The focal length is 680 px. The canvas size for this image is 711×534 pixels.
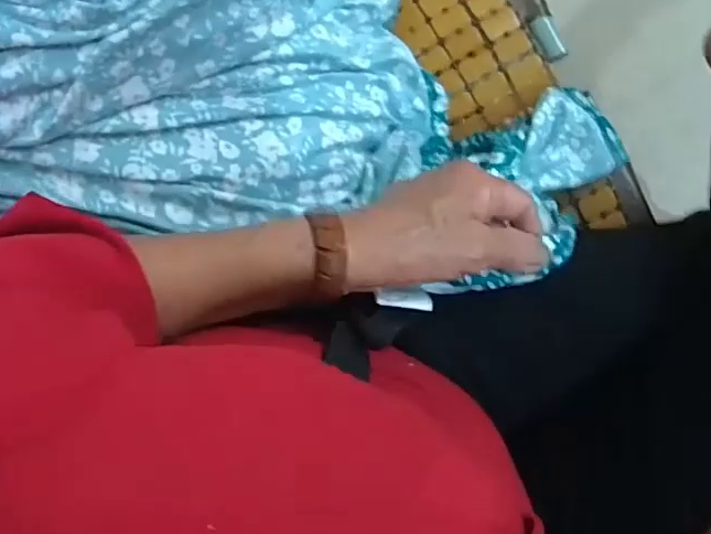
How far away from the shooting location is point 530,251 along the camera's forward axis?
0.349m

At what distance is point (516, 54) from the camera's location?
48.7 cm

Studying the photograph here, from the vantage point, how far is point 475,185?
0.334 m

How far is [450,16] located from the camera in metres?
0.485

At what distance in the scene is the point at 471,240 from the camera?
0.329 m

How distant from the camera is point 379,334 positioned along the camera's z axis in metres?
0.357

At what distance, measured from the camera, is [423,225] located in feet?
1.049
